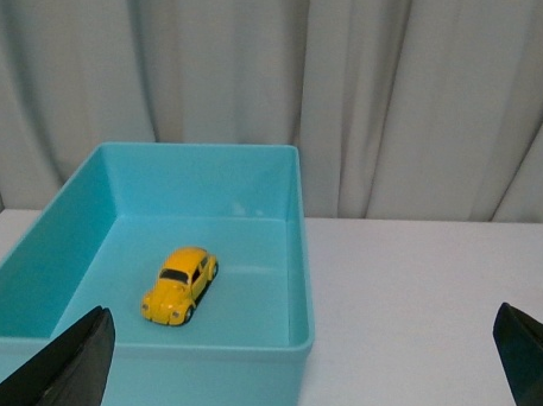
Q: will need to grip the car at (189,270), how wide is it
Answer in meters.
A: Roughly 0.047 m.
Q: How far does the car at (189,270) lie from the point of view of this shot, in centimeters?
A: Roughly 43.6 cm.
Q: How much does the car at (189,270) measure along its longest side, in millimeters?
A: Roughly 81 mm.
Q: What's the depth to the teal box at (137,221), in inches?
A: Roughly 23.2 in.
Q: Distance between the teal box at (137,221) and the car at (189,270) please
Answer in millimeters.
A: Roughly 182 mm.
